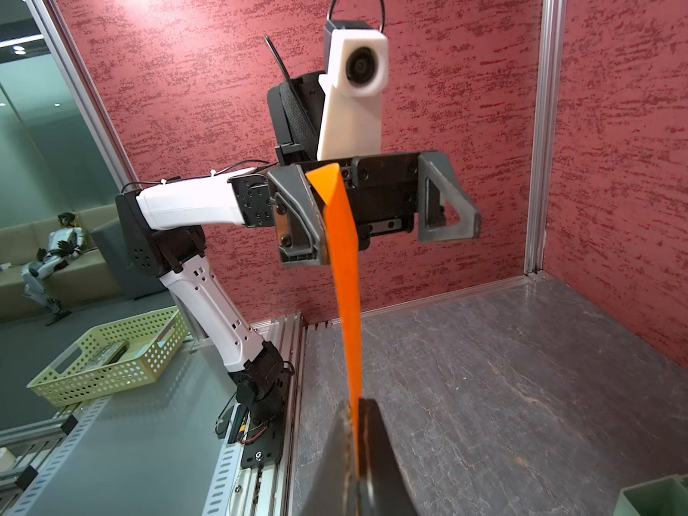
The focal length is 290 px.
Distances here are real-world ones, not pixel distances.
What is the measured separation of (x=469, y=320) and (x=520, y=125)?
0.48 meters

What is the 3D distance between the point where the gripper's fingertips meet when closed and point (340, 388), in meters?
0.57

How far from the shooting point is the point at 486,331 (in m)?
0.67

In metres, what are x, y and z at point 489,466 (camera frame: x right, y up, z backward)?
(0.224, -0.297, -0.437)

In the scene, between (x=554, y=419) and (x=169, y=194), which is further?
(x=554, y=419)

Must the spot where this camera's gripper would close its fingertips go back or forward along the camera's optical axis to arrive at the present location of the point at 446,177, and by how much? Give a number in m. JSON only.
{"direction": "forward", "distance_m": 0.091}

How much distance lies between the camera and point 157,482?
0.53 metres

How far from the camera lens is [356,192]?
0.22 metres

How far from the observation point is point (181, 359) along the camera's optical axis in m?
0.81

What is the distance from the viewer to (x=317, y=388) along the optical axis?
24.94 inches

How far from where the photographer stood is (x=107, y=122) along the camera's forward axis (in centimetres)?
64.0

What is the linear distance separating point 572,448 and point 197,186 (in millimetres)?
643

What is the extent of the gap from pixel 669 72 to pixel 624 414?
52.1cm

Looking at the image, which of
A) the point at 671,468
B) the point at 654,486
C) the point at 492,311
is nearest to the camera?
the point at 654,486

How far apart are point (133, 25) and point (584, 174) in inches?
39.54

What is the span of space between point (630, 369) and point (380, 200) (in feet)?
2.04

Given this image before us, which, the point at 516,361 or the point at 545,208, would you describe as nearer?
the point at 516,361

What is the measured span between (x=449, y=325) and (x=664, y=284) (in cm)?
40.7

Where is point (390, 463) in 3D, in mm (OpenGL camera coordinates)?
(11, -45, -69)

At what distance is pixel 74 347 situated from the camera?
0.83 meters

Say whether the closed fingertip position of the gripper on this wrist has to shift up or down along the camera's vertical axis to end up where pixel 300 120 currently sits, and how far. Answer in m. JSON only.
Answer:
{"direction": "up", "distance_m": 0.171}

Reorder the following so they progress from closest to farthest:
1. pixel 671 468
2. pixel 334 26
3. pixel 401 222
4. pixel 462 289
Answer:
pixel 334 26 → pixel 401 222 → pixel 671 468 → pixel 462 289

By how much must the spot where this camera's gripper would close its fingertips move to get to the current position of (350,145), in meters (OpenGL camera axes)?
(0.001, 0.124, -0.110)

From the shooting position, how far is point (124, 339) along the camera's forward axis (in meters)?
0.91

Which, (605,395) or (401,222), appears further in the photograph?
(605,395)

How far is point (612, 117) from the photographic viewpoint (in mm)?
542

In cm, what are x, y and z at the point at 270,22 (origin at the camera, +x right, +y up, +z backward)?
(-14.9, 45.2, -59.2)
